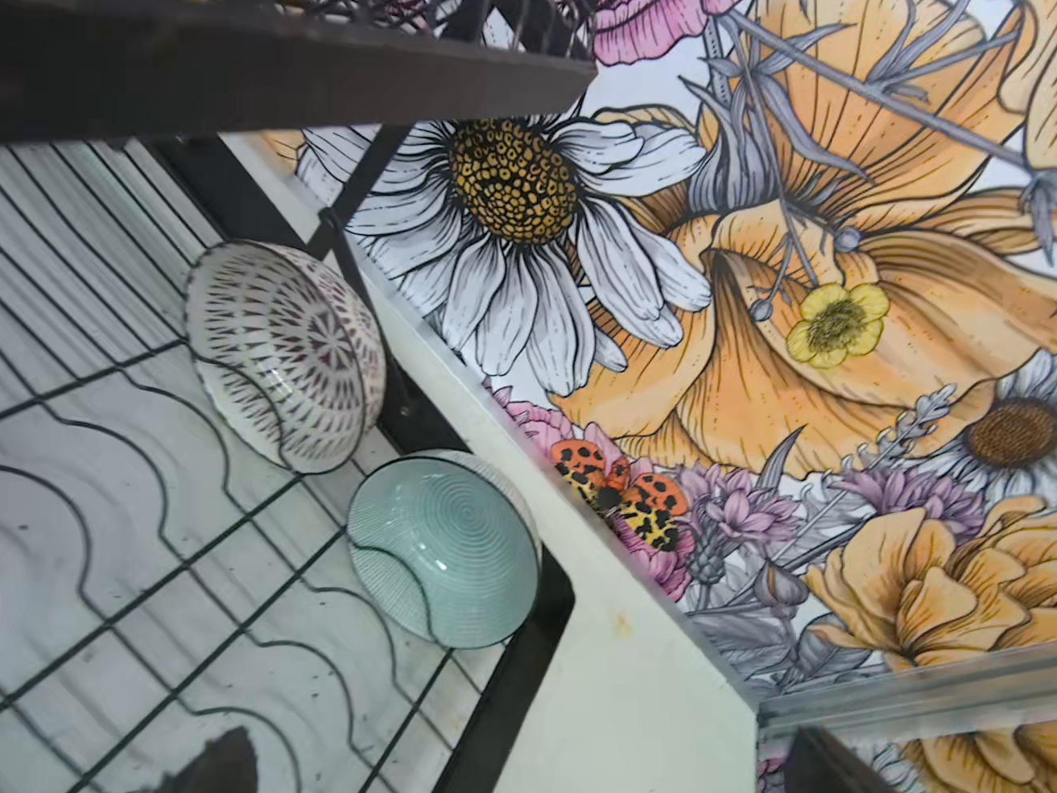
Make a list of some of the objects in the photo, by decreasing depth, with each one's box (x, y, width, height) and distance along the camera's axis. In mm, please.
1. teal bowl: [347, 454, 192, 194], 317 mm
2. white patterned bowl: [186, 242, 200, 231], 316 mm

